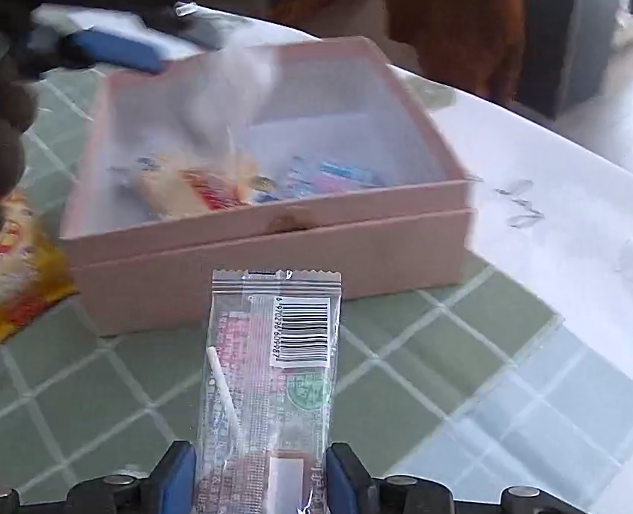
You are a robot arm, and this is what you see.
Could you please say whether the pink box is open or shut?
It is open
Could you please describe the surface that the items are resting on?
They are on a table with a green and white checked covering.
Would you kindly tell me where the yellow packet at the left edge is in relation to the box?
Next to the box, on its left
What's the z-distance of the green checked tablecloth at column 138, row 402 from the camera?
25.1 cm.
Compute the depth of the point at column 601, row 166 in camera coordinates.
35.6 cm.
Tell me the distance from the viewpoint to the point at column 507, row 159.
38.0 cm.
